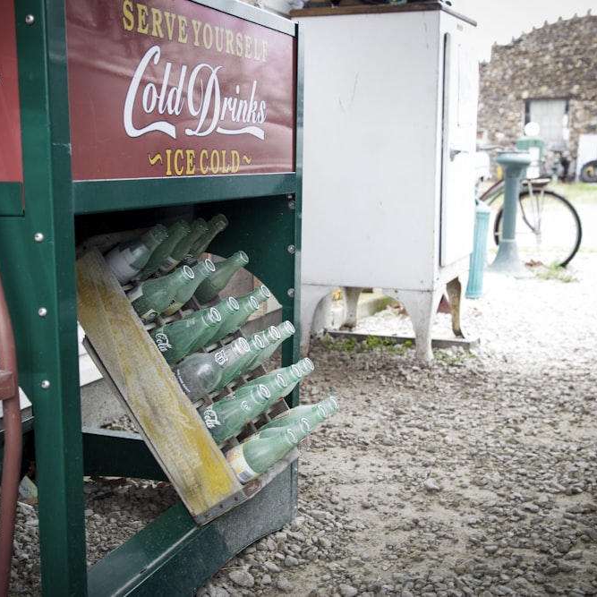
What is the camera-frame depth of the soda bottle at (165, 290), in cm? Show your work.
Opposite edges: (131, 305), (194, 273)
Physical size parallel to the image plane ≈ 17.1 cm
Size in pixels = √((194 − 131)² + (305 − 273)²) = 71 px
Focal length ≈ 800 px
Depth = focal length × physical size / size in pixels = 800 × 17.1 / 71 = 192.7 cm
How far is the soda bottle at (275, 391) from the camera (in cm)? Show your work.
Opposite edges: (234, 396), (288, 376)
Physical size parallel to the image plane ≈ 14.4 cm
Size in pixels = √((288 − 234)² + (396 − 376)²) = 58 px
Depth = focal length × physical size / size in pixels = 800 × 14.4 / 58 = 198.6 cm
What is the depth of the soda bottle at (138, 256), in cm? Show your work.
Opposite edges: (111, 272), (168, 232)
Physical size parallel to the image plane ≈ 16.5 cm
Size in pixels = √((168 − 111)² + (272 − 232)²) = 70 px
Depth = focal length × physical size / size in pixels = 800 × 16.5 / 70 = 188.6 cm
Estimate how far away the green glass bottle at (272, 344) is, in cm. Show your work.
Opposite edges: (292, 323), (246, 369)
Physical size parallel to the image plane ≈ 17.1 cm
Size in pixels = √((292 − 246)² + (369 − 323)²) = 65 px
Depth = focal length × physical size / size in pixels = 800 × 17.1 / 65 = 210.5 cm
